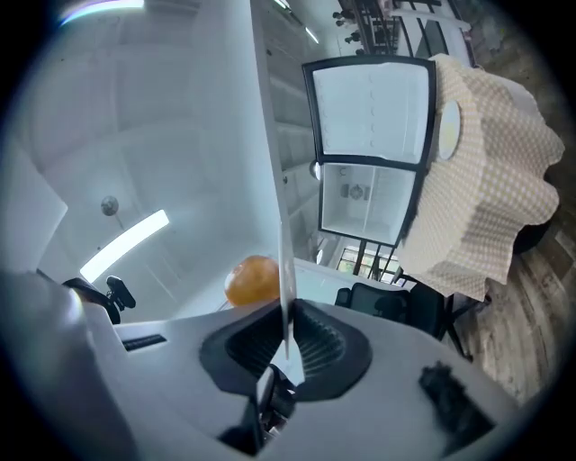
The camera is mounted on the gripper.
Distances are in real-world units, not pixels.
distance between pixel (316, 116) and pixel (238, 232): 2.8 m
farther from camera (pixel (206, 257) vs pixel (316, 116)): pixel (206, 257)
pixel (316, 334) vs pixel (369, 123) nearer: pixel (316, 334)
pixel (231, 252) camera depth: 2.5 m
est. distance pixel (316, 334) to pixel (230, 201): 2.8 m
